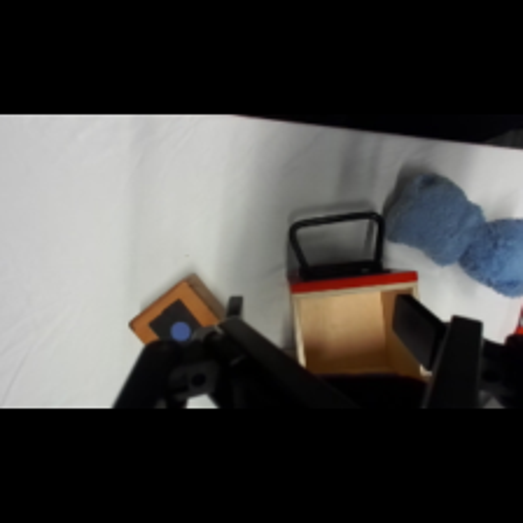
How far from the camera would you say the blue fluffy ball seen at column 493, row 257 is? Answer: 278 millimetres, roughly.
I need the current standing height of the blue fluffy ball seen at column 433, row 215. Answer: Its top is 57 millimetres up.
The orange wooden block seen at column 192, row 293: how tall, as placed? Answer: It stands 37 millimetres high.
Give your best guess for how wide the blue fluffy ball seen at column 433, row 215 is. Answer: It's about 85 millimetres across.
